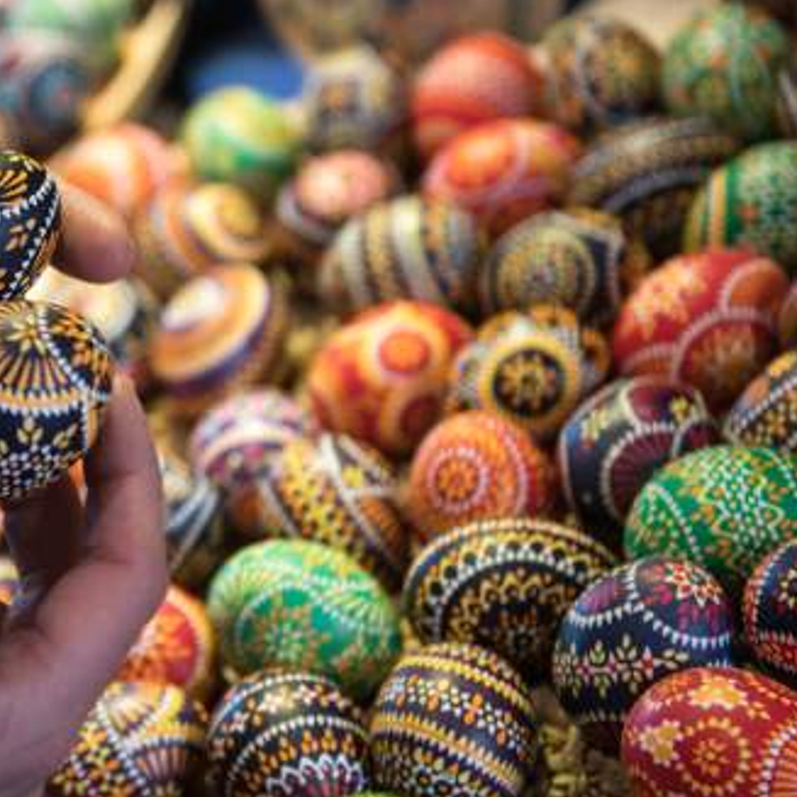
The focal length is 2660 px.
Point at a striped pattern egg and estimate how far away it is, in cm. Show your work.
Position in the image: (503, 586)
Edge pixels: (405, 605), (615, 564)
Span in the image = sqrt((615 - 405)^2 + (605 - 564)^2) = 214 px
Actual span: about 5.5 cm
Depth = focal length * actual span / span in the image = 2660 * 5.5 / 214 = 68.4 cm
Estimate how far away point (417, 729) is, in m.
0.653
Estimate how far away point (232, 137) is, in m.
0.884
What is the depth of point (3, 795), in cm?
59.3
